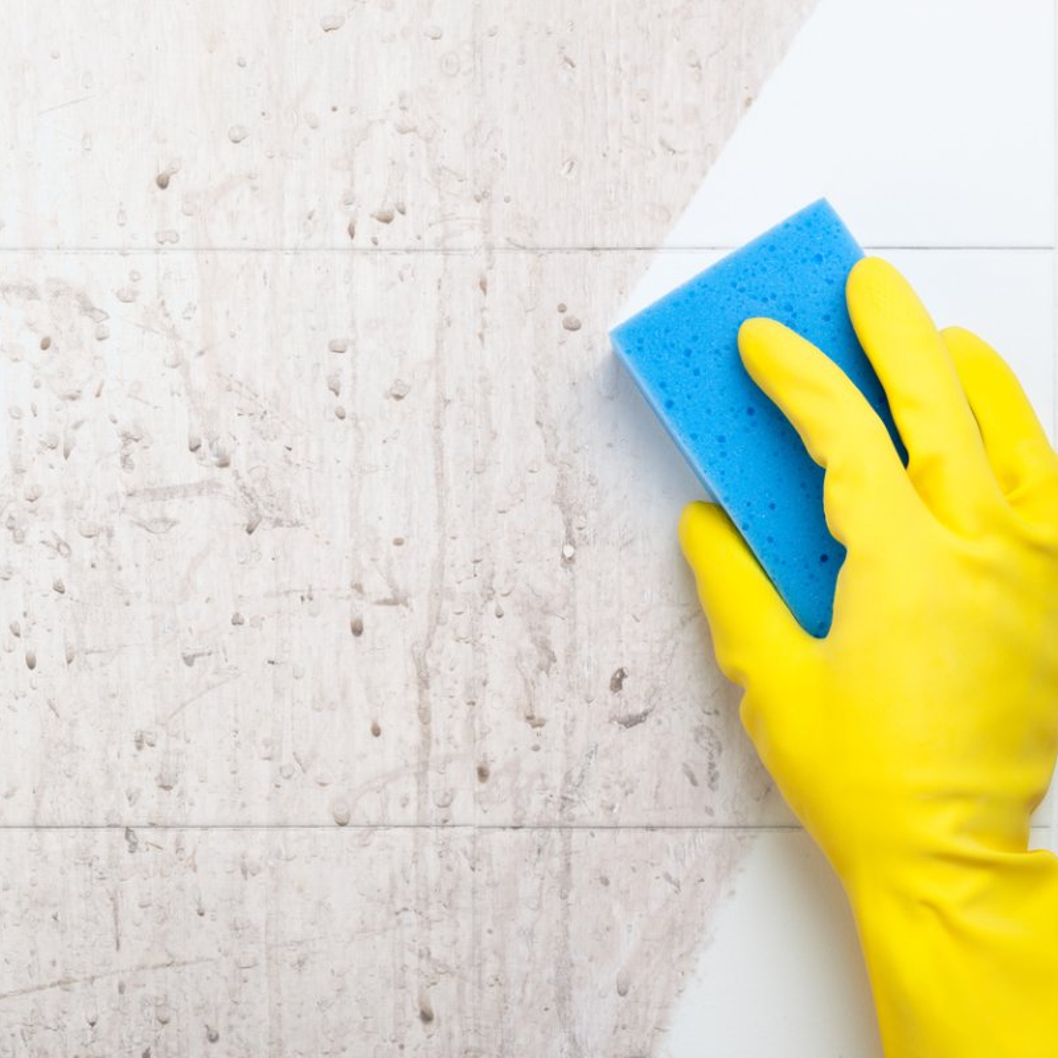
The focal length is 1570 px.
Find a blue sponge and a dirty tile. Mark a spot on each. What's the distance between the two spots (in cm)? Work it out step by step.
Blue sponge: pixel (743, 411), depth ≈ 52.2 cm
Dirty tile: pixel (187, 540), depth ≈ 54.7 cm
Difference across the image ≈ 19.4 cm
Depth difference = 54.7 − 52.2 = 2.5 cm
Straight-line distance = √(difference across the image² + depth difference²) = √(19.4² + 2.5²) = 19.6 cm
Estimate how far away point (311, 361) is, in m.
0.546
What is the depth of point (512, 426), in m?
0.547
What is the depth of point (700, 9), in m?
0.545
